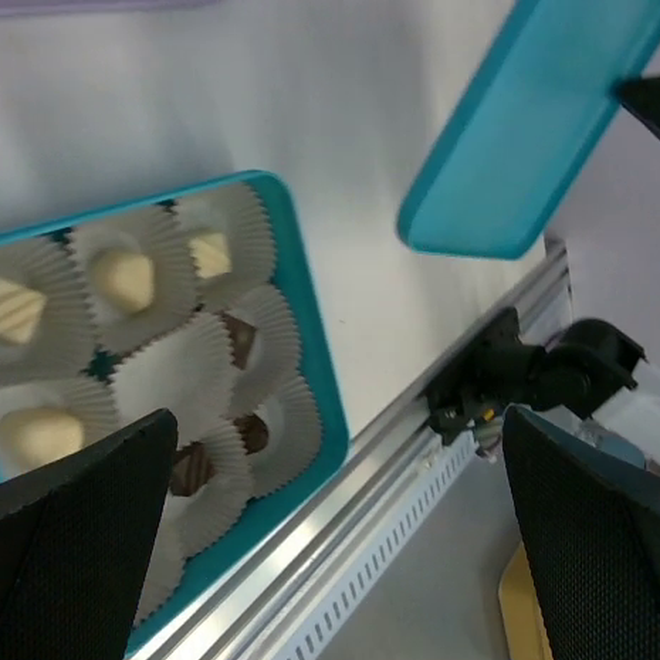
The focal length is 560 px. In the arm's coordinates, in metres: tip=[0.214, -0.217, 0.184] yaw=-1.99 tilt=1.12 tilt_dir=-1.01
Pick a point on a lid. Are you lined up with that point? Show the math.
Lid: at (538, 105)
Spot straight below the gripper: (84, 378)
Gap right in the image ≈ 0.189 m
Gap up in the image ≈ 0.142 m
Image right, in the arm's axes = (cos(yaw), sin(yaw)) = (cos(-1.99), sin(-1.99)) = (-0.407, -0.913)
Image up, in the arm's axes = (-sin(yaw), cos(yaw)) = (0.913, -0.407)
Move = gap right × image right + gap up × image up = 0.189 × (-0.407, -0.913) + 0.142 × (0.913, -0.407) = (0.053, -0.230) m
New position = tip + move = (0.214, -0.217) + (0.053, -0.230) = (0.267, -0.447) m
Distance to move = √(0.053² + (-0.230)²) = 0.236 m
Lined up (within 0.02 m)? 0.236 ≥ 0.02, so no
